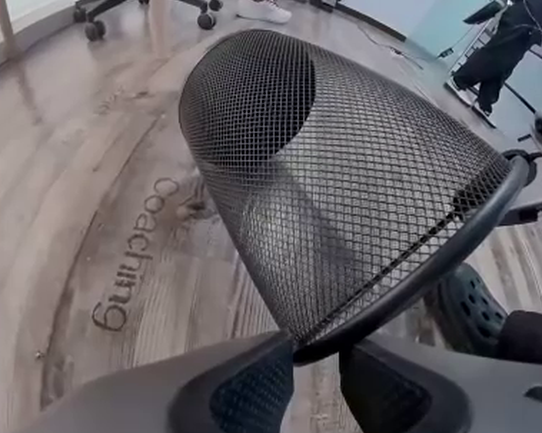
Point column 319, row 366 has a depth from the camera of 20.9 centimeters.
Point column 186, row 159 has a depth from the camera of 32.7 centimeters.
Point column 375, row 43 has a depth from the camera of 131.4 centimeters.
